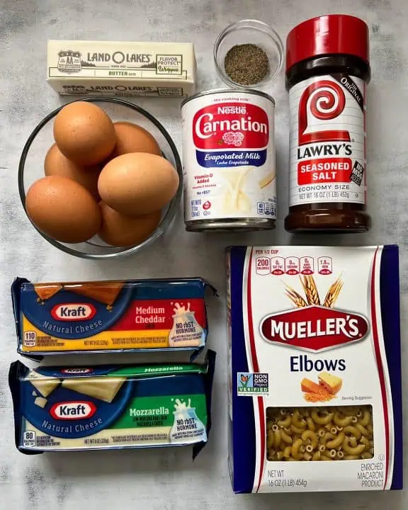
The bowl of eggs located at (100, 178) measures 5 in across.
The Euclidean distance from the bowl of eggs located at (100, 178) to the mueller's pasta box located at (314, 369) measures 9 in.
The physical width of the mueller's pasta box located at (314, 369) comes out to 5 in.
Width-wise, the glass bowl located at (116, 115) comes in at 5 in.
